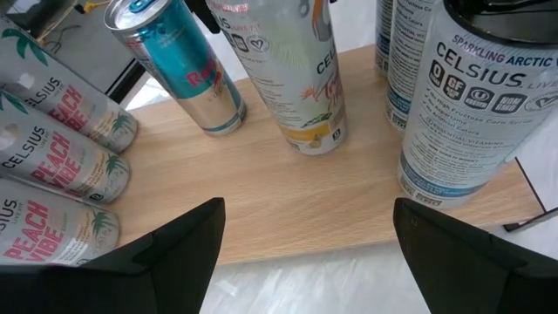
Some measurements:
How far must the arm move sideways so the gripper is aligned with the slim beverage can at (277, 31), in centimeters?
It's 1.2 cm left.
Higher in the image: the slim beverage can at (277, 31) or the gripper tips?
The slim beverage can at (277, 31) is higher in the image.
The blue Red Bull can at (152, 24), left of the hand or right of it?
left
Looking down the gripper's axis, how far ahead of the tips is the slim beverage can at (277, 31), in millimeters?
It's 52 mm.
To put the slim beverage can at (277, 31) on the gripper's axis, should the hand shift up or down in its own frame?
Go up.
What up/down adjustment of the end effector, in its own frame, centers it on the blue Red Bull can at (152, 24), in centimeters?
The gripper should go 7.5 cm up.
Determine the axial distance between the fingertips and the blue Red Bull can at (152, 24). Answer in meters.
That'd be 0.099 m.
